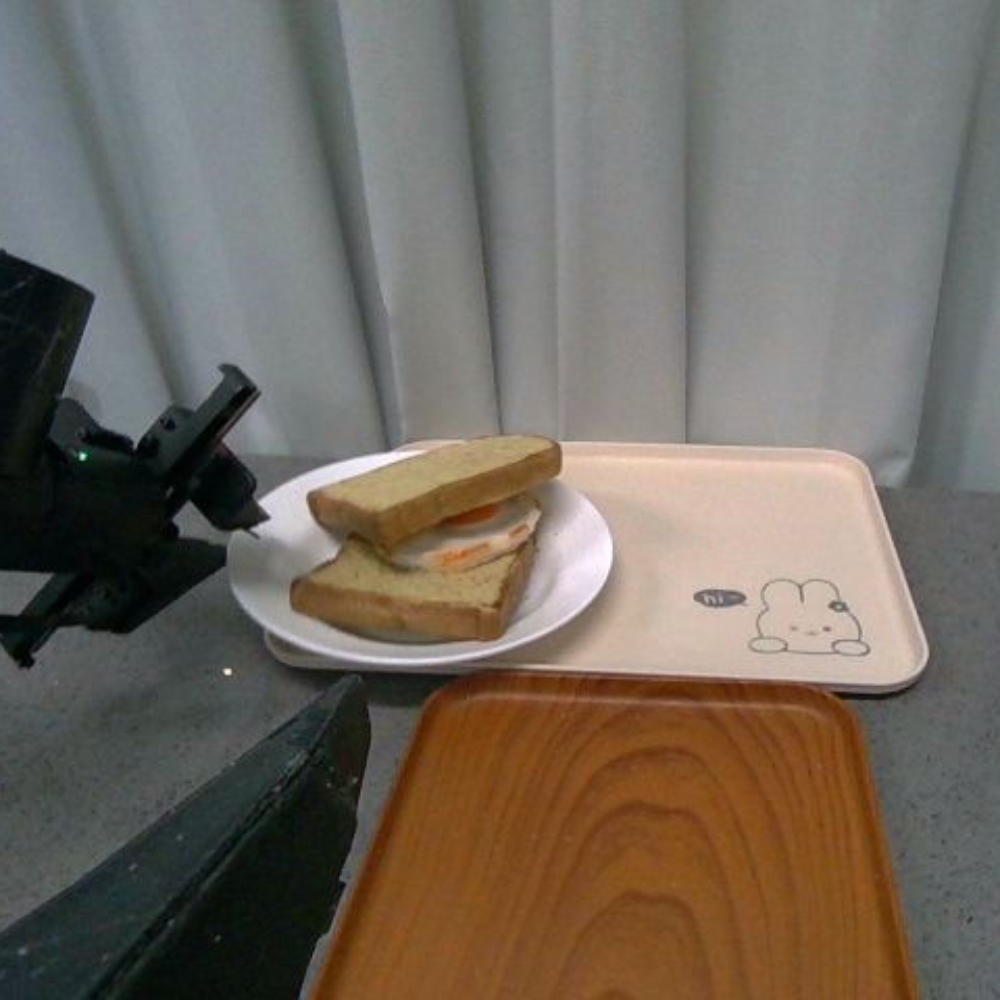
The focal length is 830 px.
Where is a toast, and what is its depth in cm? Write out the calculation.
Position in the image: (409, 494)
Opposite edges: (327, 528), (559, 447)
Size in the image = √((559 - 327)² + (528 - 447)²) = 246 px
Actual size ≈ 15.5 cm
Depth = focal length × actual size / size in the image = 830 × 15.5 / 246 = 52.3 cm
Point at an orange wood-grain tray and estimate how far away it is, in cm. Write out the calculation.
Position in the image: (636, 838)
Opposite edges: (373, 835), (882, 835)
Size in the image = 882 - 373 = 509 px
Actual size ≈ 22.4 cm
Depth = focal length × actual size / size in the image = 830 × 22.4 / 509 = 36.5 cm
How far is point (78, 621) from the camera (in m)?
0.391
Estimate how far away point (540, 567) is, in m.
0.543
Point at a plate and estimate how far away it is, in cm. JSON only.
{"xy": [265, 557], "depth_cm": 51.7}
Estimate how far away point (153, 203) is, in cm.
60.9
